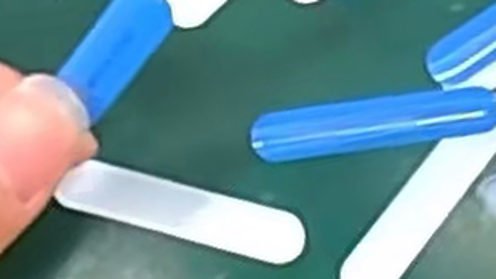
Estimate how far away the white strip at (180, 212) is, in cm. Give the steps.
Edges: (61, 180), (304, 245)
Actual span ≈ 5.0 cm
Span in the image = √((304 − 61)² + (245 − 180)²) = 252 px
Focal length ≈ 1190 px
Depth = focal length × actual span / span in the image = 1190 × 5.0 / 252 = 23.6 cm
